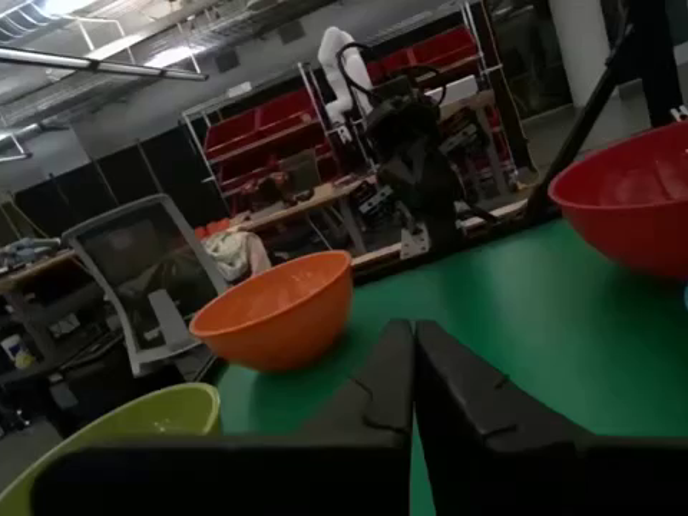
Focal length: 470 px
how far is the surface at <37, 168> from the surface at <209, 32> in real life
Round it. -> 2.2 m
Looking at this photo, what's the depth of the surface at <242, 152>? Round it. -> 3.9 m
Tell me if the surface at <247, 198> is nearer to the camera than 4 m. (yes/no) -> Yes
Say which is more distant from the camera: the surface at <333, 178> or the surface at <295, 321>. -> The surface at <333, 178>
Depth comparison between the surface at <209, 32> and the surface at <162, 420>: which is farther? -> The surface at <209, 32>
